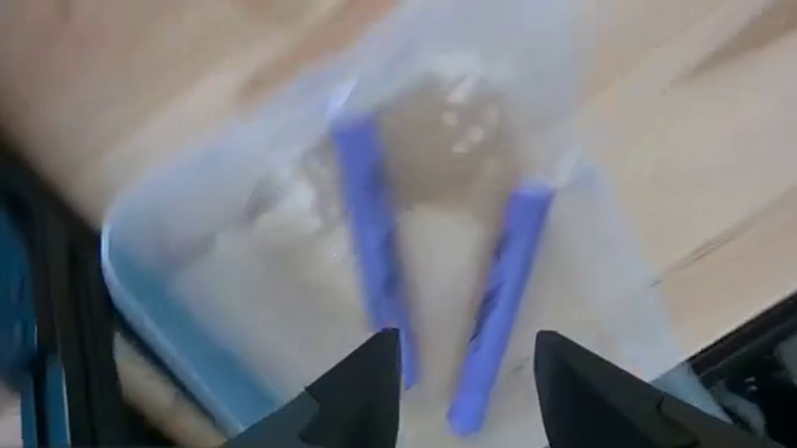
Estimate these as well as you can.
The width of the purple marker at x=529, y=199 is 15 mm.
